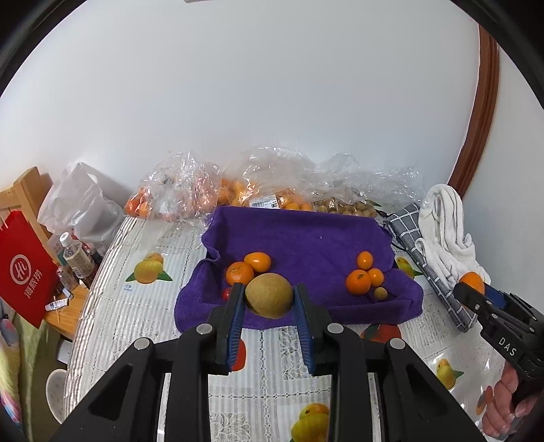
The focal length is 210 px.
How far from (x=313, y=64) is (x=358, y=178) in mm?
269

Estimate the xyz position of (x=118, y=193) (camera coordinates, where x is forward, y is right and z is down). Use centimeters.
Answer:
(49.7, -45.1, -12.6)

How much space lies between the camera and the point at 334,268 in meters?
0.348

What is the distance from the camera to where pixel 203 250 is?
0.354 m

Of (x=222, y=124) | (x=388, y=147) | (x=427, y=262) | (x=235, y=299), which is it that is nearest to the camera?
(x=235, y=299)

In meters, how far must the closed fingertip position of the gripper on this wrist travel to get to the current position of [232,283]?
0.170

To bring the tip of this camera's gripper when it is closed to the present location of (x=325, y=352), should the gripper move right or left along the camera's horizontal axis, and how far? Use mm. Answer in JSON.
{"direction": "right", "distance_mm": 21}

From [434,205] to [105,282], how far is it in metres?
0.716

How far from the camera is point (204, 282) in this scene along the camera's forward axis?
0.271 metres

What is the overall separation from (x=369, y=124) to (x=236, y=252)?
421 mm

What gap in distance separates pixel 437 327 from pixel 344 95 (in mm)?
509

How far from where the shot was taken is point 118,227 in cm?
45.7

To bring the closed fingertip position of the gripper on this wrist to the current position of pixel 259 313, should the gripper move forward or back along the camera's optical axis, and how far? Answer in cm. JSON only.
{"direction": "back", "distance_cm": 2.0}

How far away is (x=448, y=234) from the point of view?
1.046 ft

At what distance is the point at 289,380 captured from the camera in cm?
21.6

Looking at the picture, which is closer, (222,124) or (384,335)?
(384,335)

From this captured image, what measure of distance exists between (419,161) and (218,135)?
552 millimetres

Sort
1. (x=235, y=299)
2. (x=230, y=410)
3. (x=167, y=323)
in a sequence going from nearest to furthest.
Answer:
(x=235, y=299)
(x=230, y=410)
(x=167, y=323)

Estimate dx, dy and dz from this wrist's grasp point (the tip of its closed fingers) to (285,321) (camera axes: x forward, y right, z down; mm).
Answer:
(130, 22, 78)

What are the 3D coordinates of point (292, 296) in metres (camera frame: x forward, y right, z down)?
(0.115, 0.013, 0.035)

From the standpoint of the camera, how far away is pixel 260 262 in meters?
0.313

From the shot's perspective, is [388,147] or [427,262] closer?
[427,262]

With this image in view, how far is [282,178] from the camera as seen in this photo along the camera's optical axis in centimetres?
42.6

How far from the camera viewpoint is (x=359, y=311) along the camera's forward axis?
263 mm

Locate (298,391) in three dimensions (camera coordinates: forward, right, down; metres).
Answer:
(0.206, 0.037, 0.193)

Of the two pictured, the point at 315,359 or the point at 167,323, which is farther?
the point at 167,323

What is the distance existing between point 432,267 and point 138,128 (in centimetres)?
72.8
